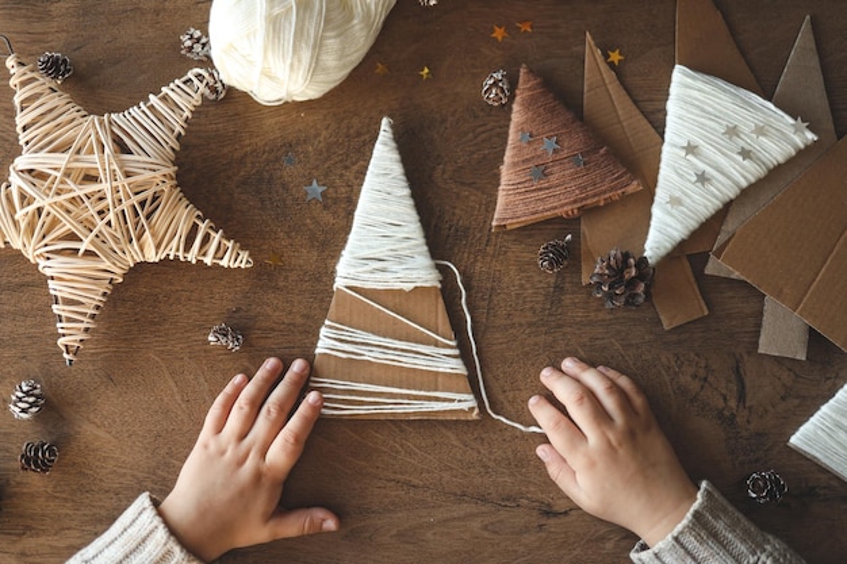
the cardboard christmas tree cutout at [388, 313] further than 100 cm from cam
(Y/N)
N
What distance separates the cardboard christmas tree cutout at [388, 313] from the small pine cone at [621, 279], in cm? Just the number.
14.2
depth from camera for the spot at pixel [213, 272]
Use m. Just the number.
0.673
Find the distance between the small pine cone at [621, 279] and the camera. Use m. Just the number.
0.635
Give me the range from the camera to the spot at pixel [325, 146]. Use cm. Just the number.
67.2
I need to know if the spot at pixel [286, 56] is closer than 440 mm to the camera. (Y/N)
N
